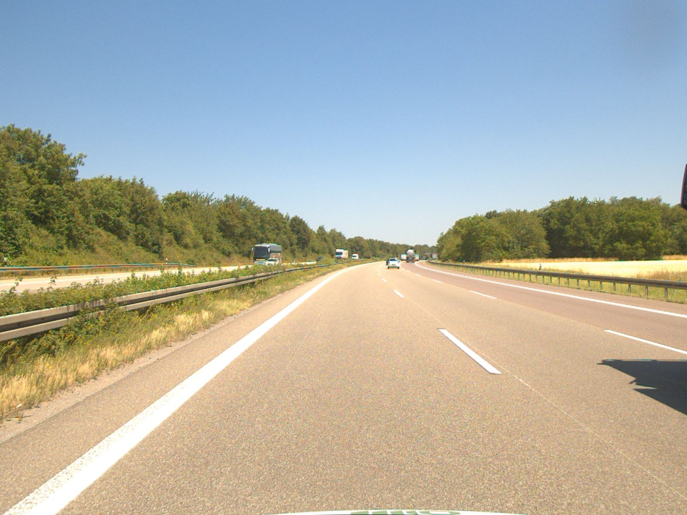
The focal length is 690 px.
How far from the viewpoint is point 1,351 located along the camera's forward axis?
30.8ft

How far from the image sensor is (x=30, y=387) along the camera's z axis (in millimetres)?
7815

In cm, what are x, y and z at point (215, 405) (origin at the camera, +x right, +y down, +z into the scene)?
(-131, 144, 714)

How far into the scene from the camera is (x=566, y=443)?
5.72 metres

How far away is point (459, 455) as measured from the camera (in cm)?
545

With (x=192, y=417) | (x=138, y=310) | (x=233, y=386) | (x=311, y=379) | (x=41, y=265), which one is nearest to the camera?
(x=192, y=417)

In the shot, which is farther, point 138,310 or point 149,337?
point 138,310

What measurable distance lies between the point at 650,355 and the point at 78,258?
63.2 m

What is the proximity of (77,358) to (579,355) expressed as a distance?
762cm

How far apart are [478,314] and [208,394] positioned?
12407mm

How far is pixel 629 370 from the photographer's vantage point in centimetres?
960

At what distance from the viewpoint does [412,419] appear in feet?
21.5

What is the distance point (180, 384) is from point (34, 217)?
66881 mm

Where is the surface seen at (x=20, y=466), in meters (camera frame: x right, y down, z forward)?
(-2.33, 1.44, 5.11)

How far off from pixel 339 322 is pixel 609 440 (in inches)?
434

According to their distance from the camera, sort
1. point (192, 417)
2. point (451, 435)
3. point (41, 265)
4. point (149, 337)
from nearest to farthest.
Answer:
point (451, 435) < point (192, 417) < point (149, 337) < point (41, 265)

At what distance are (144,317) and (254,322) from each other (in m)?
2.93

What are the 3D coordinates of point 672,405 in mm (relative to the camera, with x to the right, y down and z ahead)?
(3488, 1497, 7243)

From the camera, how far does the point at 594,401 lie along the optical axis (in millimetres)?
7635

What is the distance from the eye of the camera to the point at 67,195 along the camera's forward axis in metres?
66.7

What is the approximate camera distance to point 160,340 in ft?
40.9

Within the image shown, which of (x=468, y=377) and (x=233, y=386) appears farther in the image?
(x=468, y=377)

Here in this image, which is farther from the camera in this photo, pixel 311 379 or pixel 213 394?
pixel 311 379
